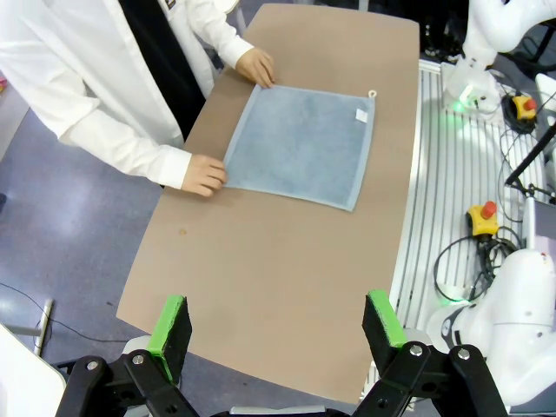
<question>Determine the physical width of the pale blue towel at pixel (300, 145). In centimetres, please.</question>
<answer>roughly 35.2 cm</answer>
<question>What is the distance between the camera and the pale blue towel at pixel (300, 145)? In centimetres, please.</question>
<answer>roughly 78.3 cm</answer>
